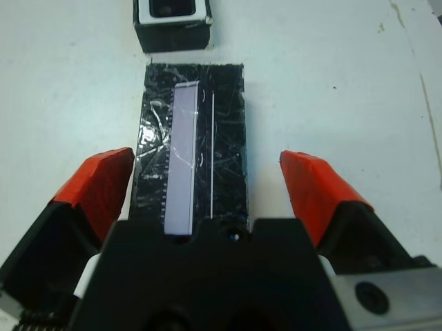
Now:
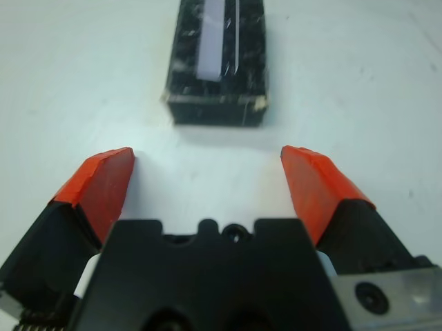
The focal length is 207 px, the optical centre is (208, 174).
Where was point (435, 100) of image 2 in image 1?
[357, 11]
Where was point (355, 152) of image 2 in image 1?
[291, 64]
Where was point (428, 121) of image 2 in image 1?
[351, 30]
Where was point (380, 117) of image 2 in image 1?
[310, 32]
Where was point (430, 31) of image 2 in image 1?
out of view
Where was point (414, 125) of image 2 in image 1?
[339, 35]
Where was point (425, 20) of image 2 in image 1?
out of view
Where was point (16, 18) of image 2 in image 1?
out of view
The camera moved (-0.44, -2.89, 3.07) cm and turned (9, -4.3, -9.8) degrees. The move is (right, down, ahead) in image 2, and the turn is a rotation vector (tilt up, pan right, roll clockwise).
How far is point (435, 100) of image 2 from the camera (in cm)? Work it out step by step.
In image 1: (357, 11)
Lens distortion: too large to triangulate
Estimated depth: about 12.7 cm
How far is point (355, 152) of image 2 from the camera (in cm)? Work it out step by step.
In image 1: (291, 64)
Lens distortion: small
With the camera's turn undone = (291, 64) rotated by (-9, 4.3, 9.8) degrees = (318, 116)
Shift in x = 318 - 355 = -37 px
Pixels from centre = 318 - 208 = 110 px
Depth = (focal length * move right - pixels from centre * move ahead) / shift = (207 * (-0.44) - 110 * 3.07) / (-37) = (-91.08 - 337.7) / (-37) = -428.78 / (-37) = 11.6 cm
